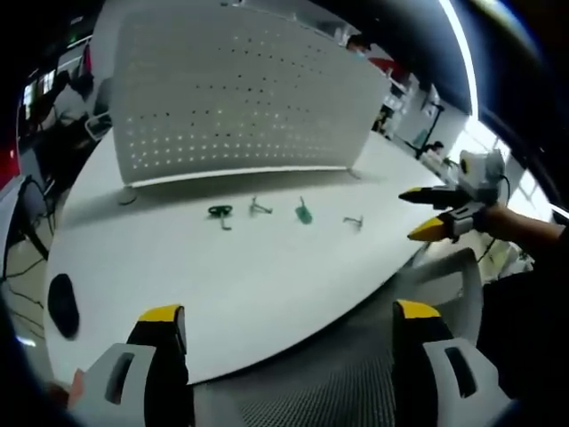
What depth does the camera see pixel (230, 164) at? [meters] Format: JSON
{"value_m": 0.413}
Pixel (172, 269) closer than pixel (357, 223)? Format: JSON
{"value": true}
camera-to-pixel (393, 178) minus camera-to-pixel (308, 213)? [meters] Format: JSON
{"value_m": 0.379}
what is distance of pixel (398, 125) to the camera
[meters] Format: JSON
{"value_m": 3.590}
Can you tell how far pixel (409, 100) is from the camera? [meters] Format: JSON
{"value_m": 3.158}
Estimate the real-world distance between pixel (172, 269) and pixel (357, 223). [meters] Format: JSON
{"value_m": 0.393}
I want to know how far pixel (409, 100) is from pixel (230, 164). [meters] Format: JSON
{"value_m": 4.885}
